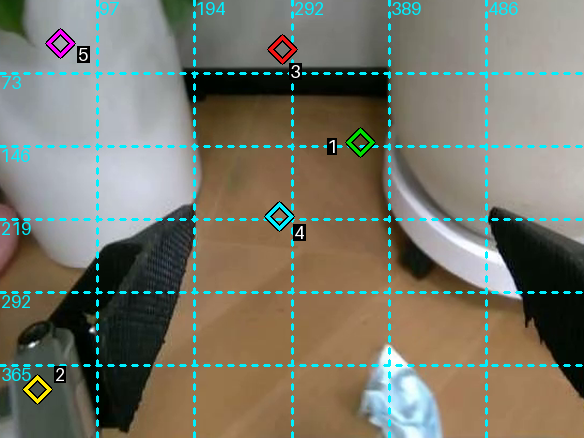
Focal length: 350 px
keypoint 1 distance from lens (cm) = 80
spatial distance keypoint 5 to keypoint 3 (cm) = 56
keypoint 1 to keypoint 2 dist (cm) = 79
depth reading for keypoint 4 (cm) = 69
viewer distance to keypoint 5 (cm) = 46
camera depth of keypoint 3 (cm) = 91
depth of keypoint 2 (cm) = 6
